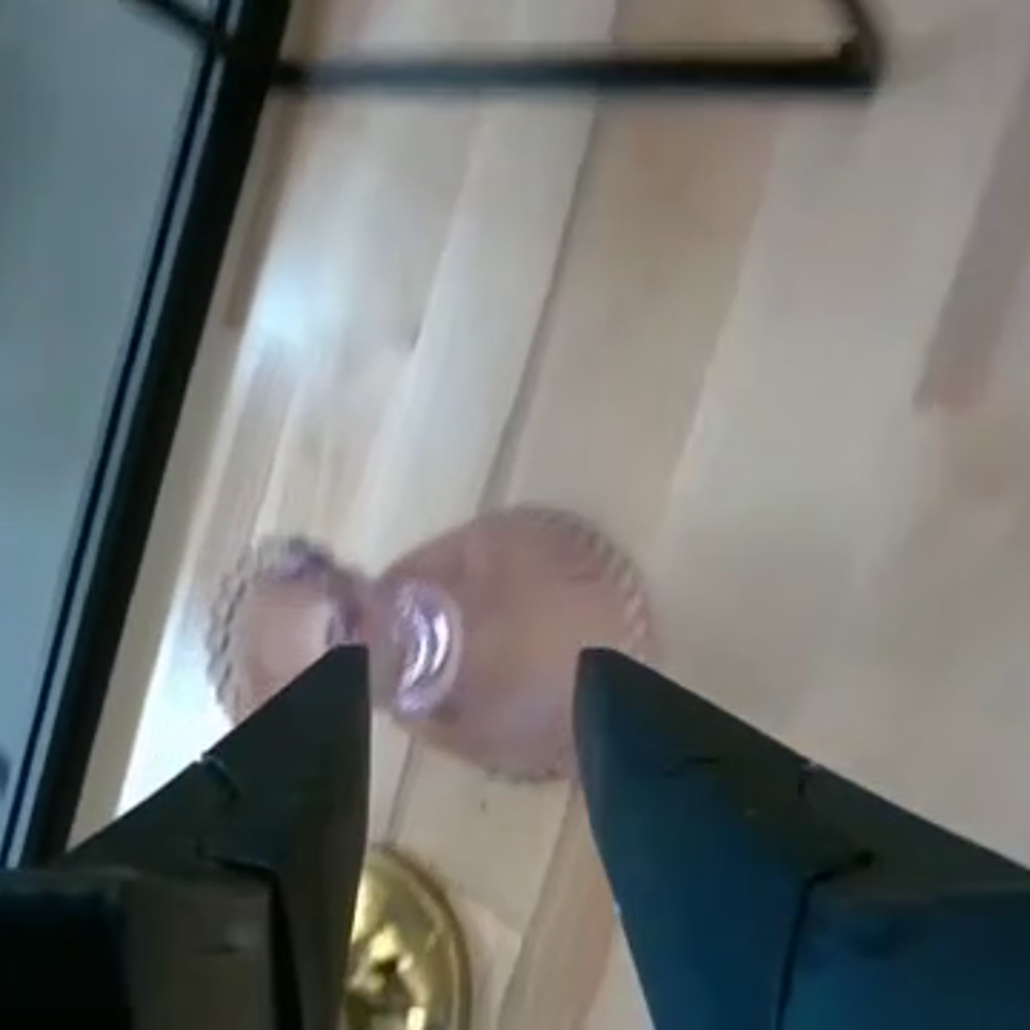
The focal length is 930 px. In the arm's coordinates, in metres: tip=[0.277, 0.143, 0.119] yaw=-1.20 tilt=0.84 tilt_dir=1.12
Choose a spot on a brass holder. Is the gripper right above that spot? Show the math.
Brass holder: pixel (404, 968)
Where the gripper would land: (763, 709)
Error right in the picture ≈ -0.094 m
Error up in the picture ≈ -0.063 m
Picture right, in the arm's axes = (cos(yaw), sin(yaw)) = (cos(-1.20), sin(-1.20)) = (0.362, -0.932)
Picture up, in the arm's axes = (-sin(yaw), cos(yaw)) = (0.932, 0.362)
Move = error right * picture right + error up * picture up = -0.094 * (0.362, -0.932) + (-0.063) * (0.932, 0.362) = (-0.093, 0.065) m
New position = tip + move = (0.277, 0.143) + (-0.093, 0.065) = (0.184, 0.208) m
Length of the move = sqrt((-0.093)^2 + 0.065^2) = 0.113 m
Lined up (within 0.02 m)? 0.113 >= 0.02, so no
